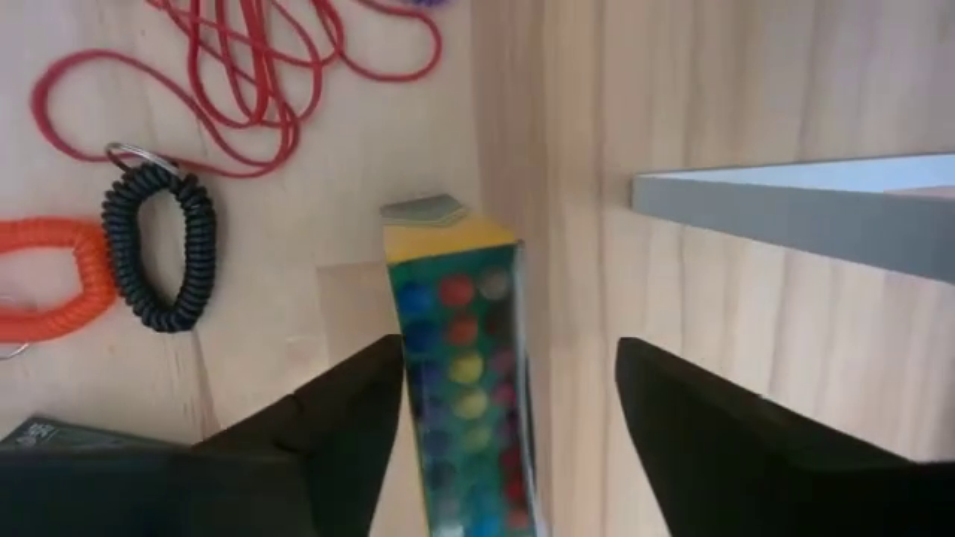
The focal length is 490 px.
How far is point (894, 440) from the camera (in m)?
0.264
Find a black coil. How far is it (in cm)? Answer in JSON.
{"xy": [146, 179], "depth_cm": 15.5}
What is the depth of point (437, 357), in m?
0.095
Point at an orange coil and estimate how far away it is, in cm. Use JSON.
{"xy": [27, 325], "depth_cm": 16.2}
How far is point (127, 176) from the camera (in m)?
0.154
